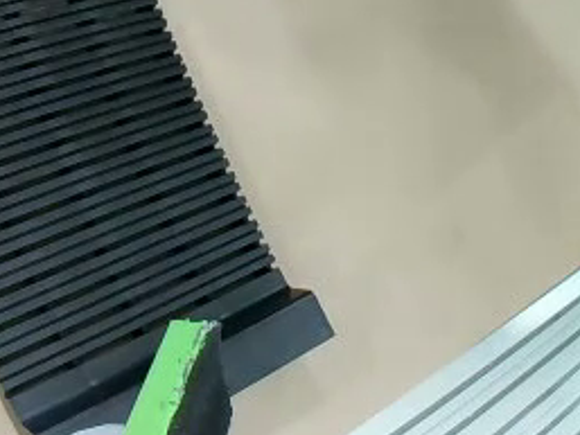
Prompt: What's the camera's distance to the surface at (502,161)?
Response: about 63.4cm

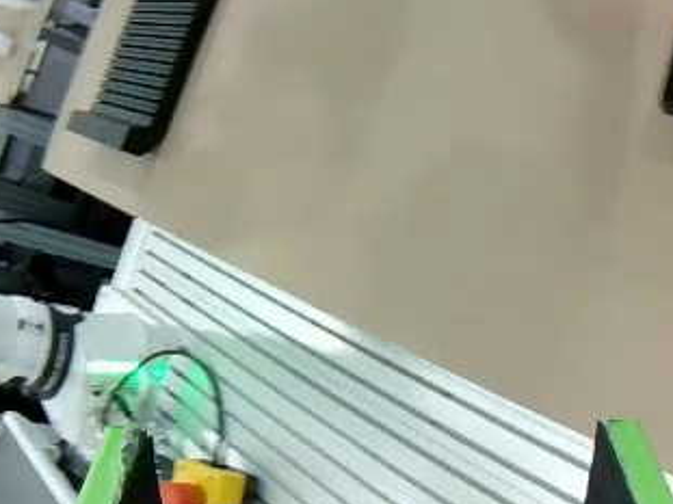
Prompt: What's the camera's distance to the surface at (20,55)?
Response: about 182.4cm

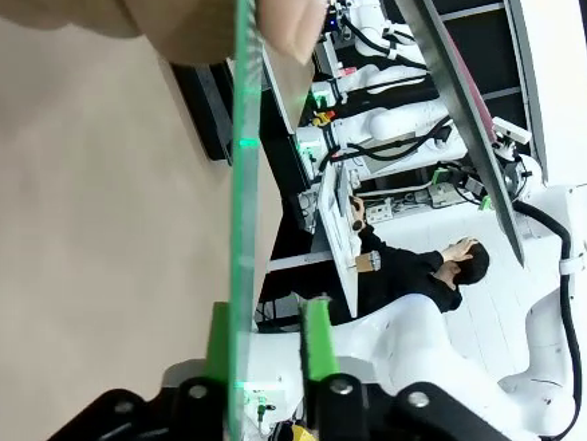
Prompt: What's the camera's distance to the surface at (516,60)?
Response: about 398.5cm

